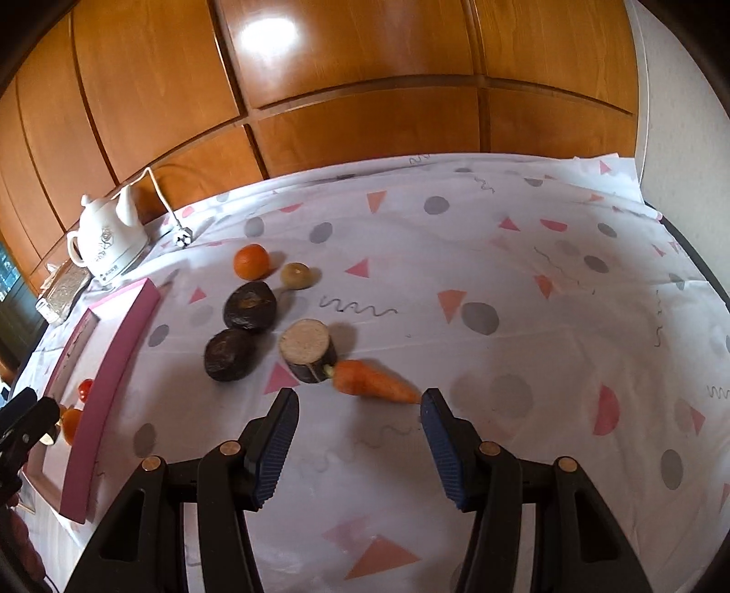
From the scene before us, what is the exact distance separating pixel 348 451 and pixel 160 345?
221mm

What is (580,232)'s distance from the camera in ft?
0.809

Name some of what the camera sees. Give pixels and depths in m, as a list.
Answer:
- carrot [372,384]: 0.162 m

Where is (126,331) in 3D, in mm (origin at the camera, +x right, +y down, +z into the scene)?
(-255, 15, 230)

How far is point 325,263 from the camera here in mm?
276

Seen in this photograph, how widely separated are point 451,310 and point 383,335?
5.4 cm

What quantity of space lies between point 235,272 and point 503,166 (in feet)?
1.407

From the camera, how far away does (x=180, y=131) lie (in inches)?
14.23

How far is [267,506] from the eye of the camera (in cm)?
12.6

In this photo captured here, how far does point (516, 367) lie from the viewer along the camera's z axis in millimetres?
159

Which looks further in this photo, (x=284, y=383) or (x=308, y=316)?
(x=308, y=316)

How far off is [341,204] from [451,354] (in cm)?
23.4

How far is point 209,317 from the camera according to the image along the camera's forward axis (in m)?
0.251

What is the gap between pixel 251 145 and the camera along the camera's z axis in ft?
1.326

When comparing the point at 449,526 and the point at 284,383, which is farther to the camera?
the point at 284,383

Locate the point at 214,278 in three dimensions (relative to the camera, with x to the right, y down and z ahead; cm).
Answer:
(-16.9, -4.6, 29.7)

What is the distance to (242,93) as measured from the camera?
33.2 cm

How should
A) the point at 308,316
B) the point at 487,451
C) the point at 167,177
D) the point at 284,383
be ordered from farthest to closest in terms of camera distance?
the point at 167,177, the point at 308,316, the point at 284,383, the point at 487,451
